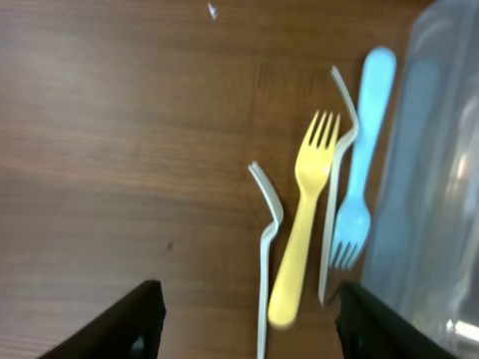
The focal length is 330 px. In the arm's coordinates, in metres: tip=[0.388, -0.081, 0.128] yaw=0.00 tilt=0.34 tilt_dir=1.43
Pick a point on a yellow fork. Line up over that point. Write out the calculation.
Yellow fork: at (314, 160)
Going straight down, the gripper lands at: (243, 203)
Offset right in the picture ~ 0.050 m
Offset up in the picture ~ 0.033 m
Picture right, in the arm's axes = (cos(yaw), sin(yaw)) = (cos(0.00), sin(0.00)) = (1.000, 0.000)
Picture up, in the arm's axes = (-sin(yaw), cos(yaw)) = (0.000, 1.000)
Move = offset right * picture right + offset up * picture up = 0.050 * (1.000, 0.000) + 0.033 * (0.000, 1.000) = (0.050, 0.033) m
Target = tip + move = (0.388, -0.081) + (0.050, 0.033) = (0.438, -0.048) m
Distance to move = sqrt(0.050**2 + 0.033**2) = 0.060 m
Lined up already (within 0.02 m)? 0.060 >= 0.02, so no
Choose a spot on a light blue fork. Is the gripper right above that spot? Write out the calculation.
Light blue fork: at (380, 64)
Going straight down, the gripper lands at: (243, 203)
Offset right in the picture ~ 0.092 m
Offset up in the picture ~ 0.098 m
Picture right, in the arm's axes = (cos(yaw), sin(yaw)) = (cos(0.00), sin(0.00)) = (1.000, 0.000)
Picture up, in the arm's axes = (-sin(yaw), cos(yaw)) = (0.000, 1.000)
Move = offset right * picture right + offset up * picture up = 0.092 * (1.000, 0.000) + 0.098 * (0.000, 1.000) = (0.092, 0.098) m
Target = tip + move = (0.388, -0.081) + (0.092, 0.098) = (0.480, 0.017) m
Distance to move = sqrt(0.092**2 + 0.098**2) = 0.134 m
Lined up (within 0.02 m)? 0.134 >= 0.02, so no
